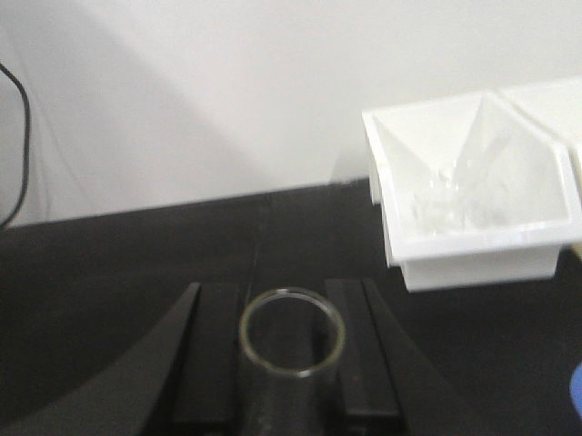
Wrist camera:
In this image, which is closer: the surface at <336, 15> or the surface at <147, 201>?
surface at <336, 15>

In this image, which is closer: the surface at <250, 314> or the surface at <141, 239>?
surface at <250, 314>

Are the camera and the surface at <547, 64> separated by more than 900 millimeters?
No

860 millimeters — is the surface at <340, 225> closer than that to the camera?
Yes

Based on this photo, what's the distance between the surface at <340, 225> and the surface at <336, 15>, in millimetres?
263

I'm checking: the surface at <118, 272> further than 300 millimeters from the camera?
Yes

